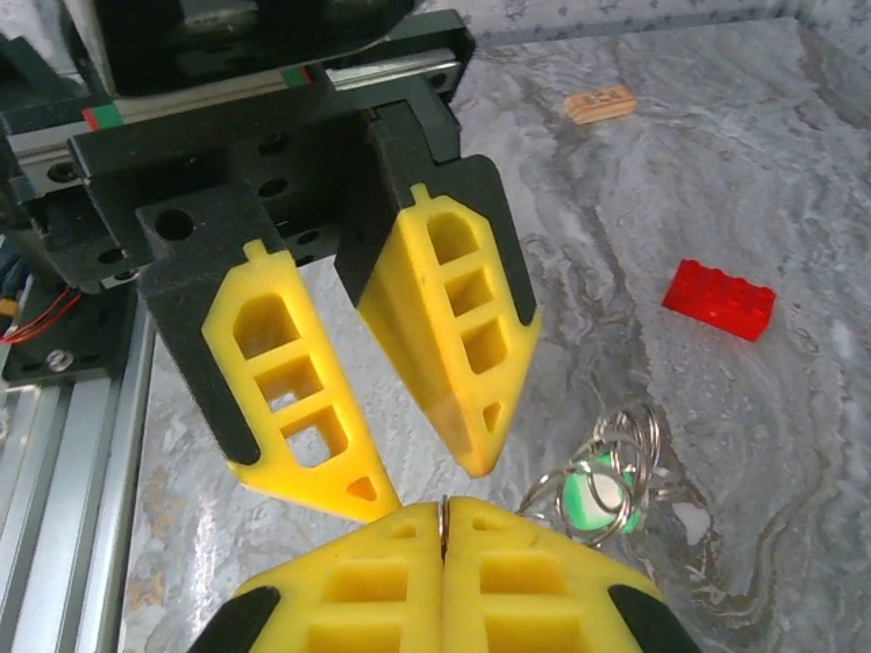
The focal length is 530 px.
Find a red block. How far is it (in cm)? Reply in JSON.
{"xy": [727, 302], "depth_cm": 34.2}
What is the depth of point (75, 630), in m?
0.250
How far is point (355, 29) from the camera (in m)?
0.087
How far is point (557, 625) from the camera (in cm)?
5.9
